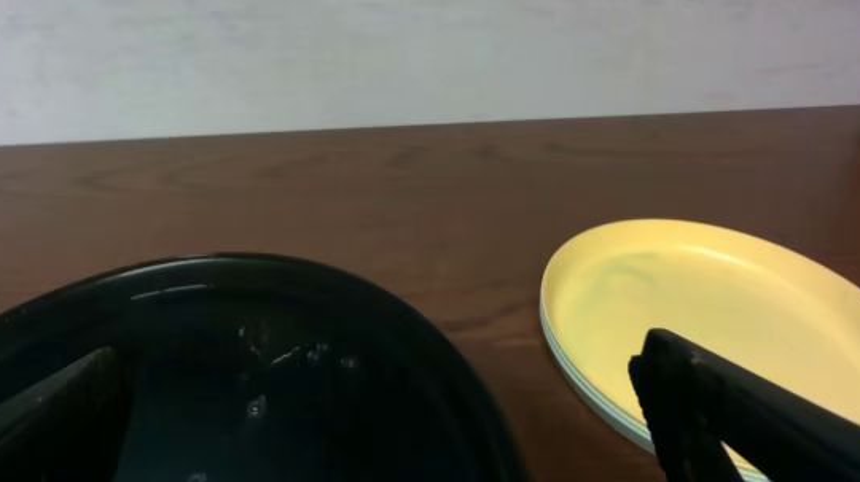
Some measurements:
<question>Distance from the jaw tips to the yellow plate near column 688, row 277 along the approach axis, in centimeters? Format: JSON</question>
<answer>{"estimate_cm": 22.3}</answer>
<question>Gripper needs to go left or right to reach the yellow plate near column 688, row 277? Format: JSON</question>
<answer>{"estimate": "right"}</answer>
